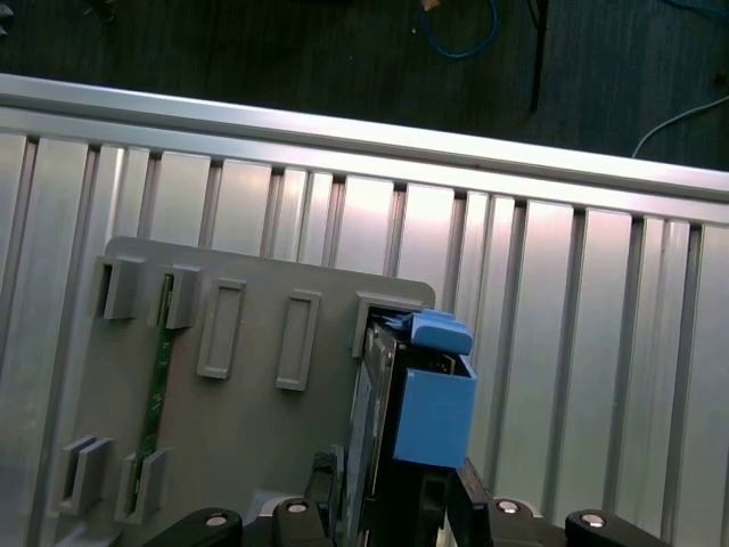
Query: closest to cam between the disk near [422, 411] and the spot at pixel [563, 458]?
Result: The disk near [422, 411].
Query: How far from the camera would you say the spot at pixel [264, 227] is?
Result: Approximately 28.6 centimetres.
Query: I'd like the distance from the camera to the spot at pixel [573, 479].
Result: Approximately 28.5 centimetres.
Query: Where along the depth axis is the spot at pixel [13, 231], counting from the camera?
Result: Approximately 28.0 centimetres.
